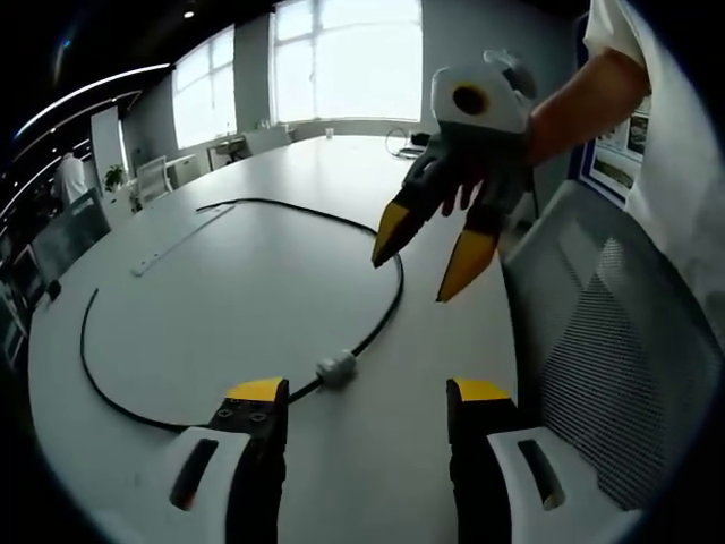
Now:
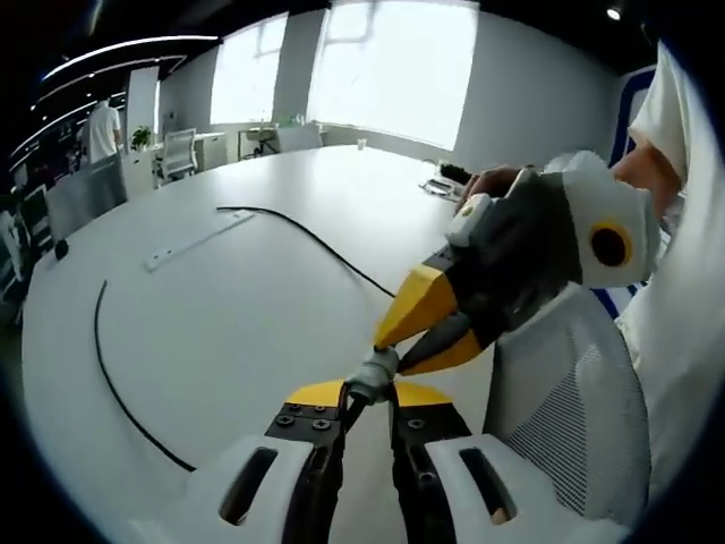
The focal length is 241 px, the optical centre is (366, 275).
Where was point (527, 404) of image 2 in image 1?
[556, 312]
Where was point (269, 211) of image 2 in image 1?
[248, 199]
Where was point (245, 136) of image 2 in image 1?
[214, 152]
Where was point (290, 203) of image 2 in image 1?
[269, 190]
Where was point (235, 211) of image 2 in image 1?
[215, 207]
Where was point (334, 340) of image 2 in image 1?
[332, 287]
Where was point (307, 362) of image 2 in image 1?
[306, 312]
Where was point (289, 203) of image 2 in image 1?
[267, 190]
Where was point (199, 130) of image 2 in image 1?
[169, 158]
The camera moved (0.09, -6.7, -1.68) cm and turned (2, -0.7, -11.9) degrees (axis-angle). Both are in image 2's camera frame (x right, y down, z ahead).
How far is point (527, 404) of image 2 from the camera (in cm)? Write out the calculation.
Match in image 1: (556, 312)
Lens distortion: too large to triangulate
Depth by eye: about 21.3 cm
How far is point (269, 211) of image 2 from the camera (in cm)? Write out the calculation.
Match in image 1: (248, 199)
Lens distortion: too large to triangulate
Depth by eye: about 56.2 cm
